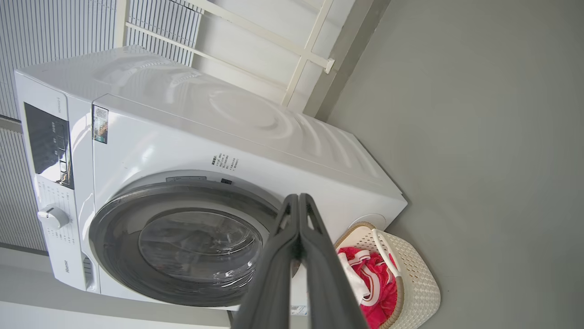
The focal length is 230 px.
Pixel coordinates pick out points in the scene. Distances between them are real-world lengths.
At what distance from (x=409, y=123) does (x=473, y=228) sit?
36.7 centimetres

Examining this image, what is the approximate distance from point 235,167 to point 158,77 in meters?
0.357

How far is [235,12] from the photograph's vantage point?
114.1 centimetres

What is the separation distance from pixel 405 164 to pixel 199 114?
1.846ft

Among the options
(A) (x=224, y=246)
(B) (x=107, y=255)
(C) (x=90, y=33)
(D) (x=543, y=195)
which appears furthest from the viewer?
(C) (x=90, y=33)

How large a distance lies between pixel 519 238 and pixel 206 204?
567 millimetres

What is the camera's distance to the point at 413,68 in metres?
0.730

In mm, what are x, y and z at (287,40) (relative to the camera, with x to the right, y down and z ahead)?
(-21, -721, 1157)

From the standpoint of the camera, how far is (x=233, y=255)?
69.0 cm

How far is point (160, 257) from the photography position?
609 millimetres

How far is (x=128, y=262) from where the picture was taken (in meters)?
0.552

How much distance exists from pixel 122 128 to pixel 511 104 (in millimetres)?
738

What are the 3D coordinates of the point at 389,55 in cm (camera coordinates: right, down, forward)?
(38.9, -49.3, 88.1)

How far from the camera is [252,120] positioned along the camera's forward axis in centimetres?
60.0

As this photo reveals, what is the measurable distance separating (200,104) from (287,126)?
247 millimetres

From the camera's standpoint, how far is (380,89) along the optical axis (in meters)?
0.883

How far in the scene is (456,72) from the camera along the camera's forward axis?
567 mm

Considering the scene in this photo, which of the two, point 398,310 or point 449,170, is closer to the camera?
point 398,310

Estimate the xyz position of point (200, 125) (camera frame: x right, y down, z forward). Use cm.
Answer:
(-18.3, -11.1, 45.3)

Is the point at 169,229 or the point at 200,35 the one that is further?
the point at 200,35

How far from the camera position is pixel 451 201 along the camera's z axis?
1.616 feet

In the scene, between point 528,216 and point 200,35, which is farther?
point 200,35

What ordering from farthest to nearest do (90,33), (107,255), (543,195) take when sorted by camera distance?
(90,33) > (107,255) > (543,195)
